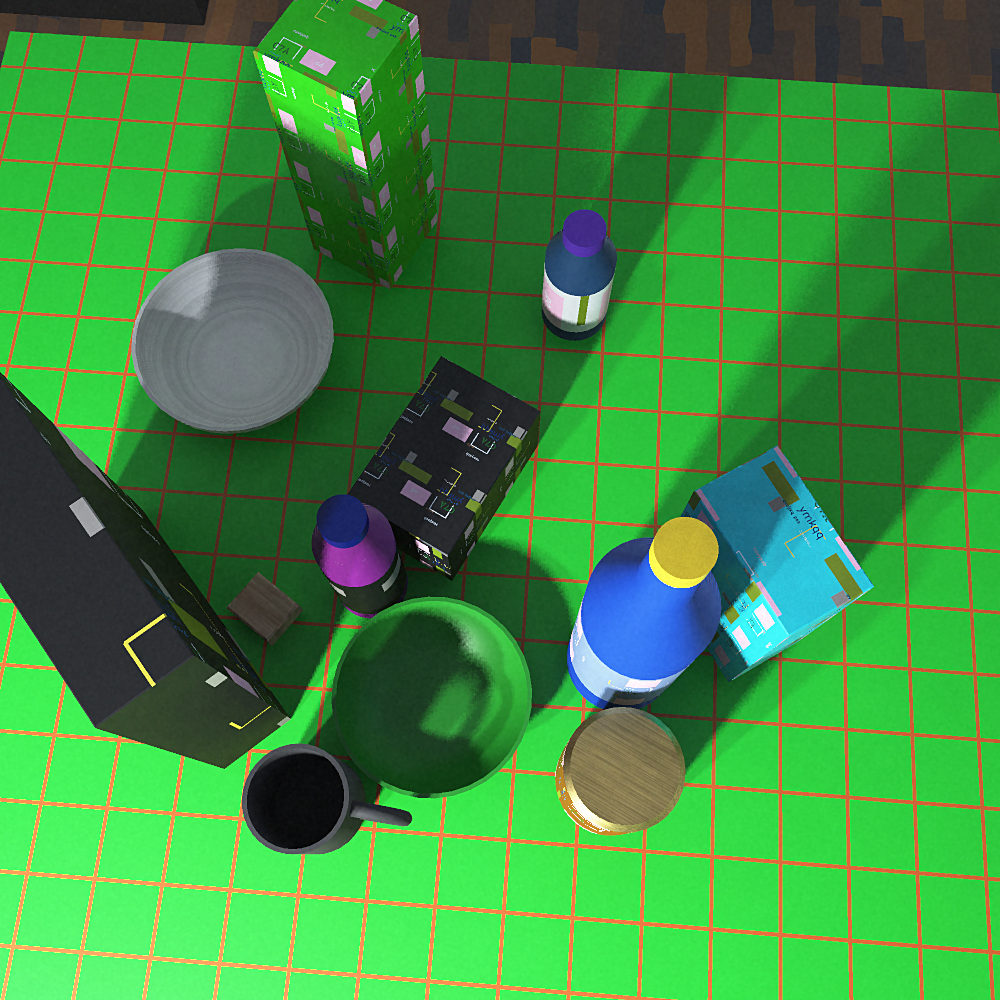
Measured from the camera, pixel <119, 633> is 53.9cm away.
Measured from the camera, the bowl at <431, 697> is 78.4cm away.
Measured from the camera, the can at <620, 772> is 66.5cm away.
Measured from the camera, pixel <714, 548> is 51.0cm away.
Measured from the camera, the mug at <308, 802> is 76.2cm away.
